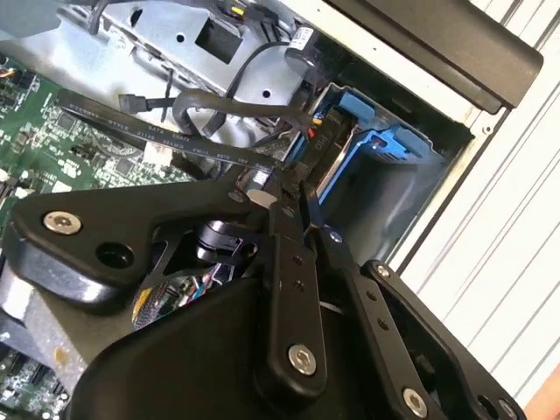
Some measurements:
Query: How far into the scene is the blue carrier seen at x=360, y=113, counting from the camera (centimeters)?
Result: ~15.8 cm
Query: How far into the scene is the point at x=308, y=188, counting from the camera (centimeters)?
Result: ~14.5 cm
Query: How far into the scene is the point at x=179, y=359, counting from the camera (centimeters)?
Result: ~6.0 cm
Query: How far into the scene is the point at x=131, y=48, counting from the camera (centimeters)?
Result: ~29.0 cm
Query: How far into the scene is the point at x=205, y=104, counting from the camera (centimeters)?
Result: ~11.7 cm
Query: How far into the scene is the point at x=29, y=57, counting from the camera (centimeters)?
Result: ~28.8 cm
